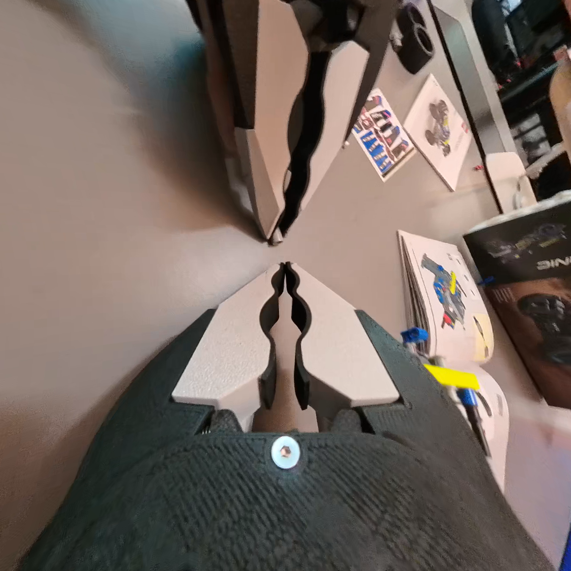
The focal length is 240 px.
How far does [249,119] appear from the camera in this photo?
103 millimetres

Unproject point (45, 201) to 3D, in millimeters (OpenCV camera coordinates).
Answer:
(-109, -38, 109)

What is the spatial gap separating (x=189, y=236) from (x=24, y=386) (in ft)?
0.309

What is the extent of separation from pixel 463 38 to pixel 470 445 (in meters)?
0.652

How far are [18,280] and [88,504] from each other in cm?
10.2

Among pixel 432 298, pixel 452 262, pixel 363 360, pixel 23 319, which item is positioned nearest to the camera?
pixel 363 360

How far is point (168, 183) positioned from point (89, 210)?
41mm

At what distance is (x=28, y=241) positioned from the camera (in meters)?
0.104

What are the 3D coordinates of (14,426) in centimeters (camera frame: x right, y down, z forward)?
(-10.4, 5.4, 9.2)

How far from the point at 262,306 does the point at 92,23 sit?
18.4 centimetres

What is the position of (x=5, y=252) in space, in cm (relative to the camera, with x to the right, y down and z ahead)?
(-11.7, -1.4, 10.0)

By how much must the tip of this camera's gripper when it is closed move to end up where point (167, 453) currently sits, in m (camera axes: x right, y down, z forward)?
(-0.024, 0.049, -0.103)

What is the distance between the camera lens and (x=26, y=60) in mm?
114

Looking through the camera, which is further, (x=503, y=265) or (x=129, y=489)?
(x=503, y=265)

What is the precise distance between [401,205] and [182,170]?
8.09 inches

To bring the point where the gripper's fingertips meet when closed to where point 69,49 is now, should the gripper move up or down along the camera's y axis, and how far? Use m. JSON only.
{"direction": "up", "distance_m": 0.108}

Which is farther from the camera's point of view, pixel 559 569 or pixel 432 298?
pixel 559 569

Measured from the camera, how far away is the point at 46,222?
10.8 centimetres

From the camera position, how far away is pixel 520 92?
574mm

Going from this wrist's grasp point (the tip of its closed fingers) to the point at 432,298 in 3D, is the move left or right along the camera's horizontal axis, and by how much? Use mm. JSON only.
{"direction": "right", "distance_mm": 131}

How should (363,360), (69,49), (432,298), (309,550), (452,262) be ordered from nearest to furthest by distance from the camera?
(309,550)
(363,360)
(69,49)
(432,298)
(452,262)

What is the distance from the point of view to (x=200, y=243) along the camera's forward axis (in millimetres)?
140

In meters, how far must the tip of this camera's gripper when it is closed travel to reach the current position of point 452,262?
0.207

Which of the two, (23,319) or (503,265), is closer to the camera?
(23,319)

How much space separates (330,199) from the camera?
19.7 centimetres

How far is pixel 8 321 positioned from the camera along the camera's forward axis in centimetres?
9.7

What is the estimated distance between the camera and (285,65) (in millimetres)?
99
